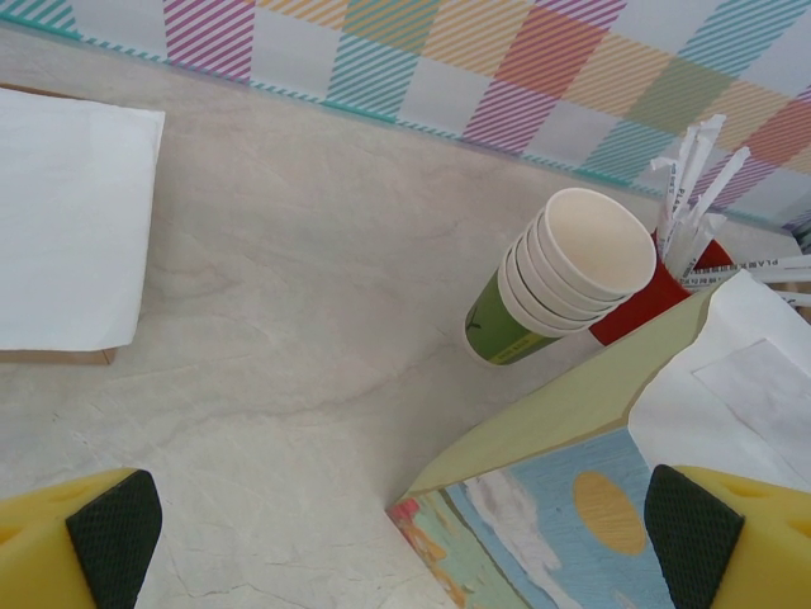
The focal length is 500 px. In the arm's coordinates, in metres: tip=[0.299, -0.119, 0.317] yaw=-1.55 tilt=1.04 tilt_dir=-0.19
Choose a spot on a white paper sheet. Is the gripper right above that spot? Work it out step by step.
White paper sheet: at (77, 159)
Going straight down, the gripper lands at: (251, 578)
Error right in the picture ≈ -0.173 m
Error up in the picture ≈ 0.270 m
Picture right, in the arm's axes = (cos(yaw), sin(yaw)) = (cos(-1.55), sin(-1.55)) = (0.021, -1.000)
Picture up, in the arm's axes = (-sin(yaw), cos(yaw)) = (1.000, 0.021)
Move = error right × picture right + error up × picture up = -0.173 × (0.021, -1.000) + 0.270 × (1.000, 0.021) = (0.266, 0.179) m
New position = tip + move = (0.299, -0.119) + (0.266, 0.179) = (0.565, 0.060) m
Length of the move = √(0.266² + 0.179²) = 0.321 m
Lined up (within 0.02 m)? 0.321 ≥ 0.02, so no
